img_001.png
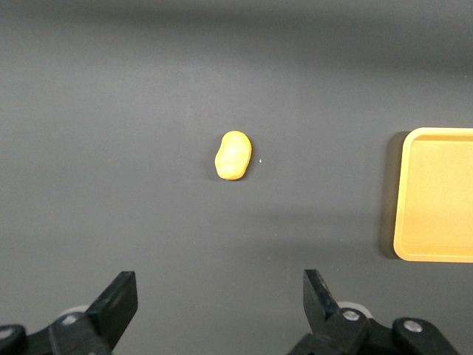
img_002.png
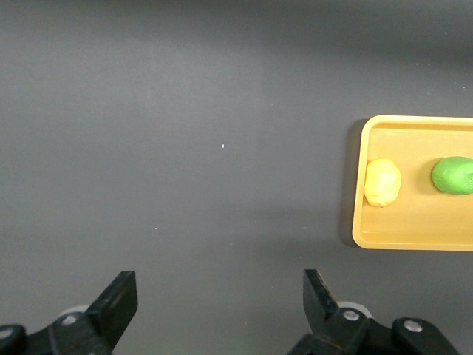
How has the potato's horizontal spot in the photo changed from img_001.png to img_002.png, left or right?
Right.
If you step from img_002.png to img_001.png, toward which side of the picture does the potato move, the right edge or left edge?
Left edge.
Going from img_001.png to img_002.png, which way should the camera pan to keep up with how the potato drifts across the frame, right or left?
Right.
